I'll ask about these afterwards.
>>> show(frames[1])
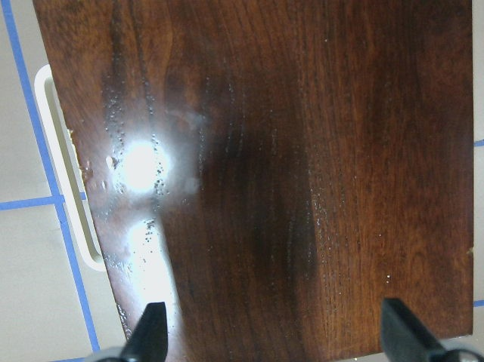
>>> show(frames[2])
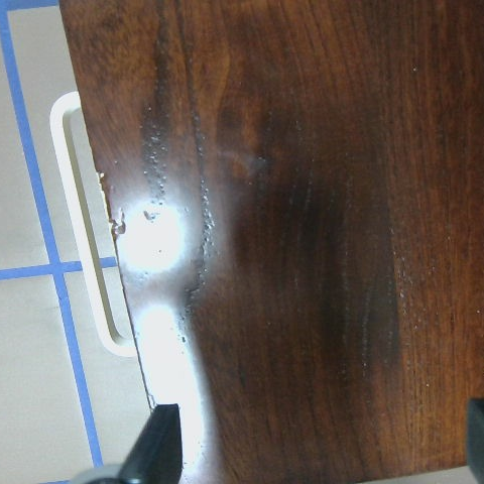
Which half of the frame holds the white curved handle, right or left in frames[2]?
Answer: left
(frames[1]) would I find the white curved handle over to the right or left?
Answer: left
